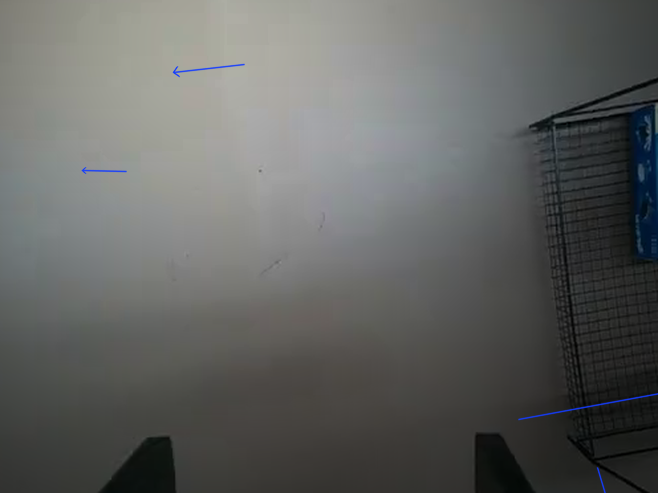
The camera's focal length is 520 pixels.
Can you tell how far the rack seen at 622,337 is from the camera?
608 mm.
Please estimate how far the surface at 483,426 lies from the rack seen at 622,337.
204 mm.
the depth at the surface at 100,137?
626 mm.
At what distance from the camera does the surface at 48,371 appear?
650 mm.
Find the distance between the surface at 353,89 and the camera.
607 mm.
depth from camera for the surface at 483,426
627 mm.
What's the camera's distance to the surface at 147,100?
621 mm.
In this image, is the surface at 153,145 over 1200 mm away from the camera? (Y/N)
N.
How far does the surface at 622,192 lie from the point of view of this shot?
596 mm.
